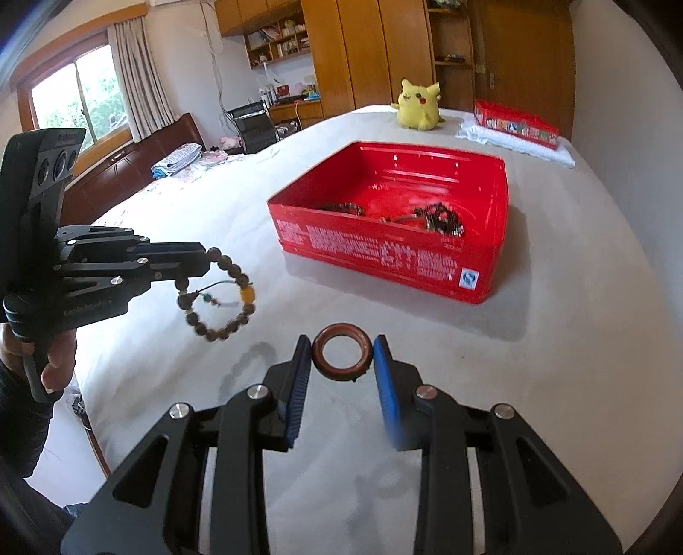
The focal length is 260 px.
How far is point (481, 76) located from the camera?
1607mm

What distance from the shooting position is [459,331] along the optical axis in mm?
202

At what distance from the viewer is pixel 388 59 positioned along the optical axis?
1539 mm

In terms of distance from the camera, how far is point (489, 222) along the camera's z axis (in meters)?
0.302

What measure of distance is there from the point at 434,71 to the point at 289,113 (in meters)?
1.540

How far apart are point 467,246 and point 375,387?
0.128 metres

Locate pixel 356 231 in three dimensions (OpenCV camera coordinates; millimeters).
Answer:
(12, -44, 235)

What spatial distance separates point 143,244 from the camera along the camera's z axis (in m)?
0.140

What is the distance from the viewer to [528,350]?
0.175 meters

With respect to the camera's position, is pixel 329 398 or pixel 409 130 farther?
pixel 409 130

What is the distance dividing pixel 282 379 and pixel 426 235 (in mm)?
159

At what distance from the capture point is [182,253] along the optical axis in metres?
0.146

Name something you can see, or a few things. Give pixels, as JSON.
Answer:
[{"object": "small reddish-brown ring", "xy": [341, 351]}]

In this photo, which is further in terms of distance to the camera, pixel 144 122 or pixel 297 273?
pixel 144 122

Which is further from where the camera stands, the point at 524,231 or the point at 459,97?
the point at 459,97

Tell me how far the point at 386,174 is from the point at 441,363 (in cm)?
33.6

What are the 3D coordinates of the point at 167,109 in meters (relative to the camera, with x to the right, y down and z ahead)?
(-1.739, -1.691, 1.728)

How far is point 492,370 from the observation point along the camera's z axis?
0.172 meters
